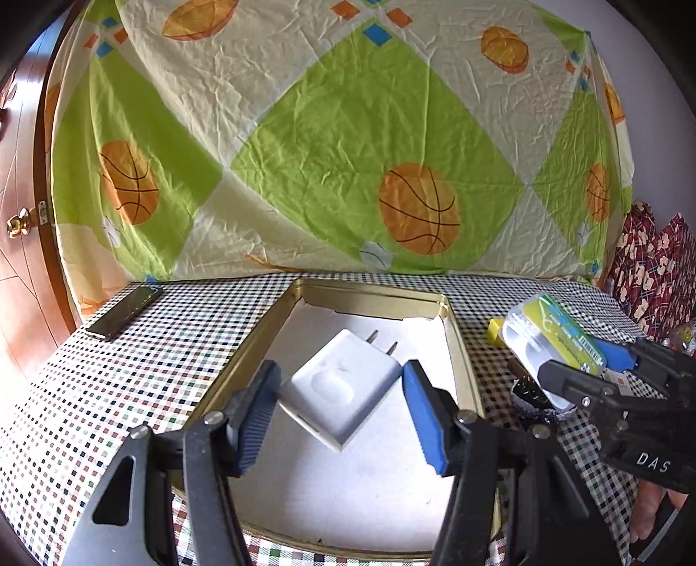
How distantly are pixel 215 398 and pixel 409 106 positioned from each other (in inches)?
17.67

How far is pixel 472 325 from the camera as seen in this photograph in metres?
0.34

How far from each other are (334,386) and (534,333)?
0.12 metres

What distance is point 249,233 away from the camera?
1.370 feet

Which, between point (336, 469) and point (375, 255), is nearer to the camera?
point (336, 469)

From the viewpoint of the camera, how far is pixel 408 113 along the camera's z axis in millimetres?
329

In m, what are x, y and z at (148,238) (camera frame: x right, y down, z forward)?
(-0.333, -0.102, 0.365)

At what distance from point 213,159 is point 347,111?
219 mm

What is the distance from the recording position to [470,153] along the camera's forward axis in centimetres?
36.4

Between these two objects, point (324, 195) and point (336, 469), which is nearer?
point (336, 469)

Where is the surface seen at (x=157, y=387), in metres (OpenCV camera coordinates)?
(-0.190, 0.093, 0.217)

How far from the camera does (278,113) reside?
12.34 inches

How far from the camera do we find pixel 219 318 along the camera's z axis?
342 millimetres

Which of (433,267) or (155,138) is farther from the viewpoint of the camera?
(433,267)

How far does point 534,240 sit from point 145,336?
0.72 m

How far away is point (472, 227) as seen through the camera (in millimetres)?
429

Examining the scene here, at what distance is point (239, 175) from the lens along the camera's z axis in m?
0.37
